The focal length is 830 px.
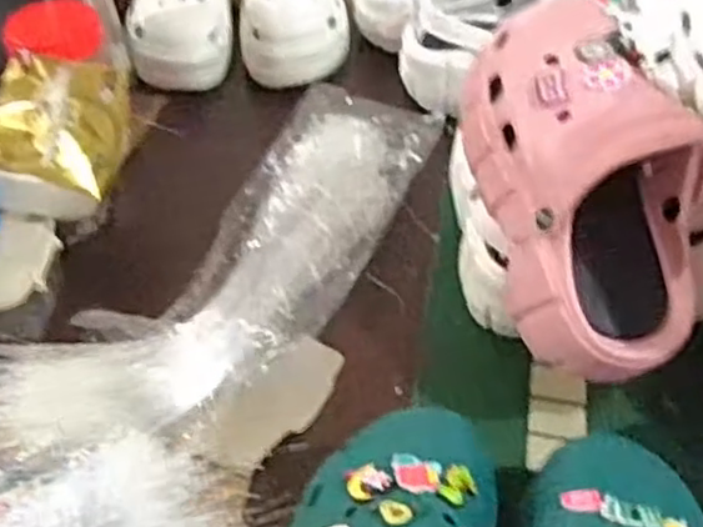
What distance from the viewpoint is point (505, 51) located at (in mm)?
568

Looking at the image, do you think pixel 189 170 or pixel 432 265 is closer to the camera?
pixel 432 265

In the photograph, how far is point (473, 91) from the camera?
577mm

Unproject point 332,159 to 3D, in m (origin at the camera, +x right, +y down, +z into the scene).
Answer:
(-0.019, -0.093, 0.748)

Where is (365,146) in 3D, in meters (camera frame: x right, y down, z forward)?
(0.010, -0.104, 0.756)

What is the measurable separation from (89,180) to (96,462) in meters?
0.216

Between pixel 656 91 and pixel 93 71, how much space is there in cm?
42.1

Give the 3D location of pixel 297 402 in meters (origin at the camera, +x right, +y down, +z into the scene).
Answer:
(-0.041, 0.103, 0.607)

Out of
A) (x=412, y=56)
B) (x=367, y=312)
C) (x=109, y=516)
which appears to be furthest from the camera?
(x=412, y=56)

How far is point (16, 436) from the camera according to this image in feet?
1.836

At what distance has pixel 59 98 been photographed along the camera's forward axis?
0.637 meters

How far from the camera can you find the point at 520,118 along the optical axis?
0.547m

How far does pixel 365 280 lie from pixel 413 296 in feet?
0.135

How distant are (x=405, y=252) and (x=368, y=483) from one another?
0.910 feet

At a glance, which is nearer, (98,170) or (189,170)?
(98,170)

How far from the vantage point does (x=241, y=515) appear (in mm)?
540

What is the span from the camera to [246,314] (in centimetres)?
62.9

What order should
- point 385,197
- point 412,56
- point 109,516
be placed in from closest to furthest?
point 109,516 < point 385,197 < point 412,56

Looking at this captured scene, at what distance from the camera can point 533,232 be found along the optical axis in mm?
528

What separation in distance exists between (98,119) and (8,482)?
0.939ft

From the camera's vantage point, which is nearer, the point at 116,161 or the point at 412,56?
the point at 116,161

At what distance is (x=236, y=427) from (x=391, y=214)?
0.799ft

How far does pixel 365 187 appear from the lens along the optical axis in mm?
728
